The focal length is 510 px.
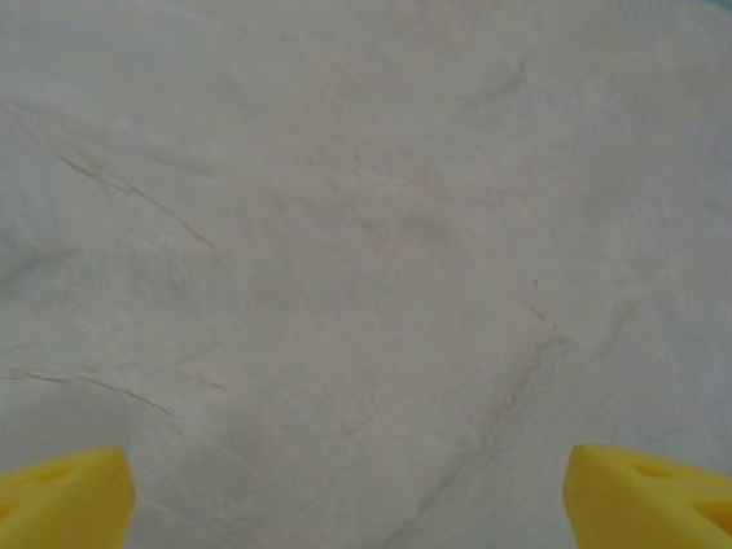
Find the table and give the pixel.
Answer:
[325,228]

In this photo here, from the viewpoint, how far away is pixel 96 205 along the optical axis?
0.495ft

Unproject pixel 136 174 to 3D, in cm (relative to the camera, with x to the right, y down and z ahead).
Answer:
(-7.3, -3.2, 15.9)

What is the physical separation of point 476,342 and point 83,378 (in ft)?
0.471

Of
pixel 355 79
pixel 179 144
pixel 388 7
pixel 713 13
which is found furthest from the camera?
pixel 713 13

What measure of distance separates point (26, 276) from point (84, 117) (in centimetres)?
5.4

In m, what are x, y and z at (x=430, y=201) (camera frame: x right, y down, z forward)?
(0.027, -0.031, 0.218)

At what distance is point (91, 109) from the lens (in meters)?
0.157

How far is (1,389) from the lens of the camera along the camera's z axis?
128 millimetres

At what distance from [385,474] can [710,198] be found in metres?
0.296

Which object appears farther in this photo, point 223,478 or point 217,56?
point 217,56

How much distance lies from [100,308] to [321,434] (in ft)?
0.262

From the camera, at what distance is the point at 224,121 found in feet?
0.589

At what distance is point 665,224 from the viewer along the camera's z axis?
0.304 meters

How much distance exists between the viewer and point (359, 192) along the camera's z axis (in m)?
0.201

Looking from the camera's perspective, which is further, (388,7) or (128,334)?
(388,7)

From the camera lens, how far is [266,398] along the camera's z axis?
162 mm

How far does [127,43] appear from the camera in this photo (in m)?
0.169
